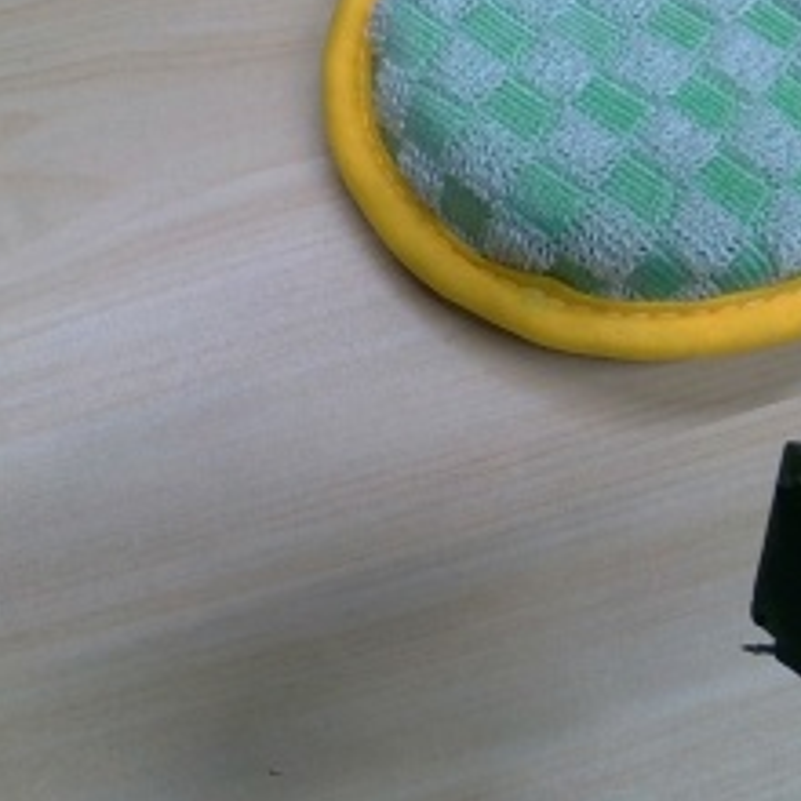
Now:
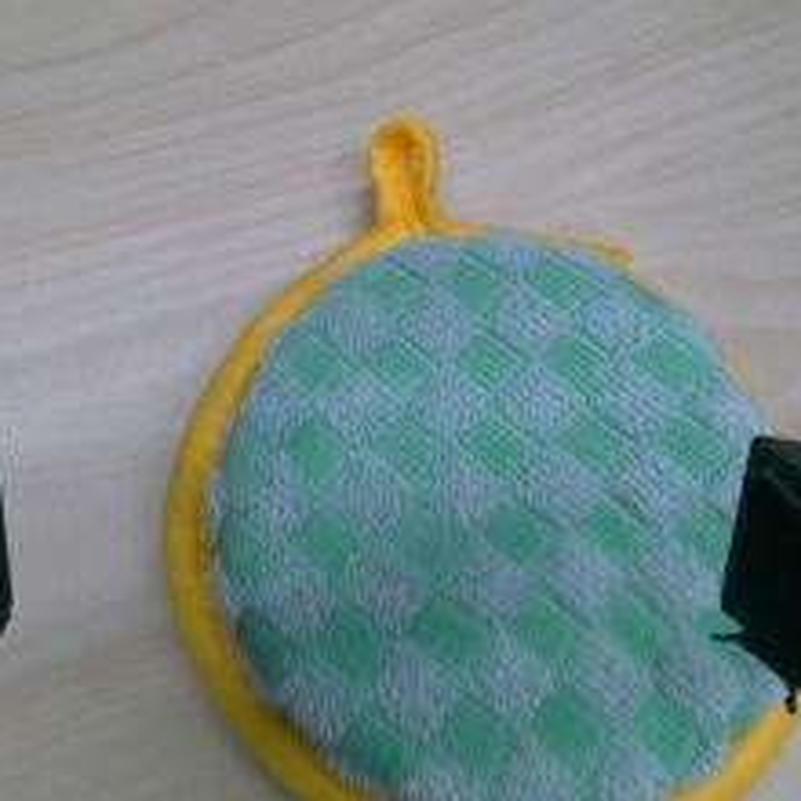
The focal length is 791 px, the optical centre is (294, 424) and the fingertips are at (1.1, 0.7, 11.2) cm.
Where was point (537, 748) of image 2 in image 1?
[704, 198]
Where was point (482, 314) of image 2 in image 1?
out of view
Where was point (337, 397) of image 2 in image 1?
out of view
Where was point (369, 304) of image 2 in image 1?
out of view
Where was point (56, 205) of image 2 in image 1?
out of view
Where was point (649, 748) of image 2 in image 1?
out of view
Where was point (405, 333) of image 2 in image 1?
out of view
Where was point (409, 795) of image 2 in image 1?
[576, 243]
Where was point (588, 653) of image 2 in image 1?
[751, 124]
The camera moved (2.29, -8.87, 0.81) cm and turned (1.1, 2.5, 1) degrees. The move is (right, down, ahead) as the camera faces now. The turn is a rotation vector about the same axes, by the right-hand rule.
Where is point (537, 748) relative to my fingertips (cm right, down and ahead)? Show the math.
In image 1: (704, 198)
Lens distortion: small
Corrected for the turn = (704, 198) rotated by (-1.1, -2.5, -1) degrees = (655, 212)
Shift in y = 212 − 748 = -536 px
Pixels from centre = 212 − 424 = -212 px
Depth = (focal length × move down − pixels from centre × move ahead) ÷ shift = (791 × (-8.87) − (-212) × 0.81) ÷ (-536) = (-7016.17 − (-171.72)) ÷ (-536) = -6844.45 ÷ (-536) = 12.8 cm
Right of the camera = (x − centre x) × depth ÷ focal length = (537 − 294) × 12.8 ÷ 791 = 3.9 cm
Down from the camera = (y − centre y) × depth ÷ focal length = (748 − 424) × 12.8 ÷ 791 = 5.2 cm
Offset = (right, down, depth) − fingertips = (3.9, 5.2, 12.8) − (1.1, 0.7, 11.2) = (2.8, 4.5, 1.6) cm
Between the fingers? no
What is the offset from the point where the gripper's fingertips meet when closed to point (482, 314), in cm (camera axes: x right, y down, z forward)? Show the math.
In image 1: out of view, so can't triangulate
Depth by eye ≈ 14.8 cm
Right of the camera = (x − centre x) × depth ÷ focal length = (482 − 294) × 14.8 ÷ 791 = 3.5 cm
Down from the camera = (y − centre y) × depth ÷ focal length = (314 − 424) × 14.8 ÷ 791 = -2.1 cm
Offset = (right, down, depth) − fingertips = (3.5, -2.1, 14.8) − (1.1, 0.7, 11.2) = (2.4, -2.8, 3.6) cm
Between the fingers? no
